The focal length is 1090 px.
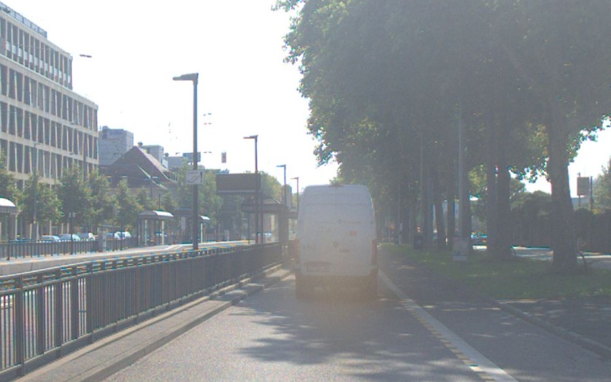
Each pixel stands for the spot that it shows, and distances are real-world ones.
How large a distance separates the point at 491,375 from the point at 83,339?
4686 mm

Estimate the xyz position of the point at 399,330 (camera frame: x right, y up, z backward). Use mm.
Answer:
(1540, -2180, -17997)

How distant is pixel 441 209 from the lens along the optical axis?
77.2 meters

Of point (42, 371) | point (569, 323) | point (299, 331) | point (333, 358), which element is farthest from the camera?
point (569, 323)

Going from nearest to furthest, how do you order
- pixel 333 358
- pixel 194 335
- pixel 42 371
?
pixel 42 371, pixel 333 358, pixel 194 335

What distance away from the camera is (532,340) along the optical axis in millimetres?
16891

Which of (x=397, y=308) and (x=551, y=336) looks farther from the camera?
(x=397, y=308)

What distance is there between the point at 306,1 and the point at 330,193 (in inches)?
414

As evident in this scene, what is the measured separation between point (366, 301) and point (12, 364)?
15.4 meters

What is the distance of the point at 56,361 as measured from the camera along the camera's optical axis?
11376 millimetres

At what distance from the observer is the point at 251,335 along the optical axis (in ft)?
53.2

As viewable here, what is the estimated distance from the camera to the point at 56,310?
11.6m

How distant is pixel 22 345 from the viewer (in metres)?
10.2

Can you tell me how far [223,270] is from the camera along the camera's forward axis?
26.8m

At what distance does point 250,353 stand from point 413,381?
296 centimetres

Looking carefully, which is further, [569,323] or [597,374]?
[569,323]

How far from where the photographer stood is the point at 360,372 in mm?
12109

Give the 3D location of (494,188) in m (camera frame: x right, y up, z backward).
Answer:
(9.10, 0.08, -53.62)

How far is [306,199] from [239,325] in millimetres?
7694

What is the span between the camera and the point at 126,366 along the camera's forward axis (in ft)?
39.7

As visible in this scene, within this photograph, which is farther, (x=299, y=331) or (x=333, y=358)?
(x=299, y=331)

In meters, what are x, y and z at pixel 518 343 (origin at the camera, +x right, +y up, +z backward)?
(3.11, -2.14, -16.25)

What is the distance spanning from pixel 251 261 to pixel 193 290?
12.9m
